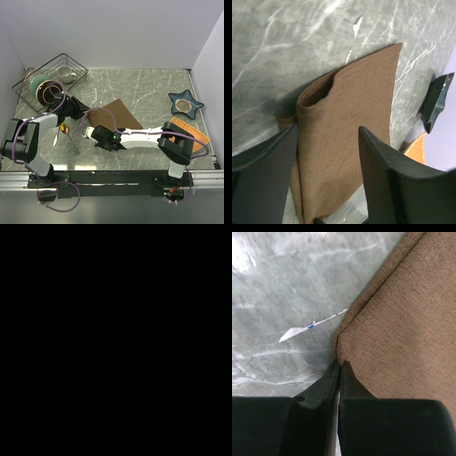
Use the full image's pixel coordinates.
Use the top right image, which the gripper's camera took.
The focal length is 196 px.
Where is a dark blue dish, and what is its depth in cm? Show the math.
Position in the image: (435, 102)
Edges: (424, 126), (446, 74)
Span in pixels = sqrt((446 - 424)^2 + (126 - 74)^2) = 56 px
True span ≈ 17.4 cm
Depth = focal length * true span / span in pixels = 196 * 17.4 / 56 = 60.9 cm
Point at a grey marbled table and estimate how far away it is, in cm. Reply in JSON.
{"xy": [251, 44], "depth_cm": 14.0}
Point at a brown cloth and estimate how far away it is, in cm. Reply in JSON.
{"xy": [353, 104], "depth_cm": 27.2}
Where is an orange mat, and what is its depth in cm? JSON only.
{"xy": [415, 147], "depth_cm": 58.9}
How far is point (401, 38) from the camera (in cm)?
32.7
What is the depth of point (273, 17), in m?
0.14
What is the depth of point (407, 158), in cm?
8.4
